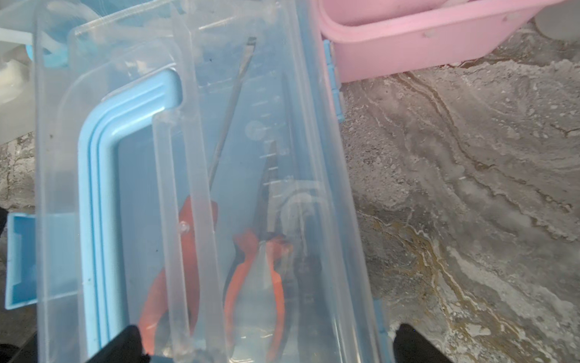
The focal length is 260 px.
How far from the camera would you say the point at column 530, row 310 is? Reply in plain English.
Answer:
19.4 centimetres, roughly.
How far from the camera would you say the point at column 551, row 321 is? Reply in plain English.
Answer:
19.2 centimetres, roughly.
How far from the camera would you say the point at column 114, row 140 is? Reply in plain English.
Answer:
11.2 centimetres, roughly.
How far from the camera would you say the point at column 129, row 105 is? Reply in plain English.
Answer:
11.0 centimetres, roughly.
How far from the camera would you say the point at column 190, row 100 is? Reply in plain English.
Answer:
11.4 centimetres, roughly.
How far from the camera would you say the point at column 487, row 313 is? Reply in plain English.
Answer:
19.6 centimetres, roughly.
